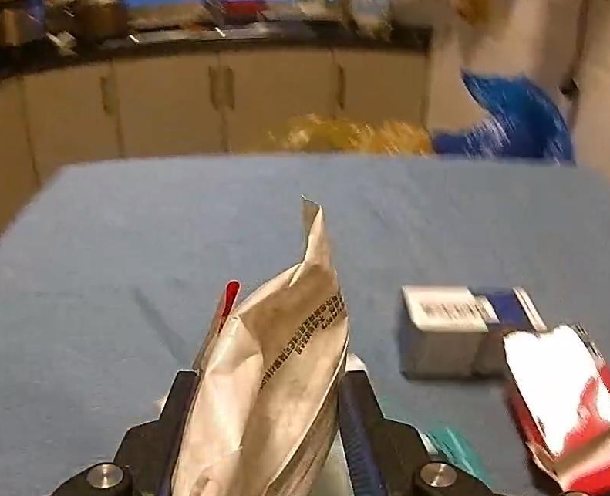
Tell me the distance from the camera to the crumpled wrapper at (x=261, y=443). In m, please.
roughly 0.092 m

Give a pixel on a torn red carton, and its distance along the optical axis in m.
(x=571, y=416), 0.187 m

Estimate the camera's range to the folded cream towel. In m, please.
no folded cream towel in view

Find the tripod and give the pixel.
can't see any tripod

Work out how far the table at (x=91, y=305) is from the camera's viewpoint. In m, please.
roughly 0.289 m

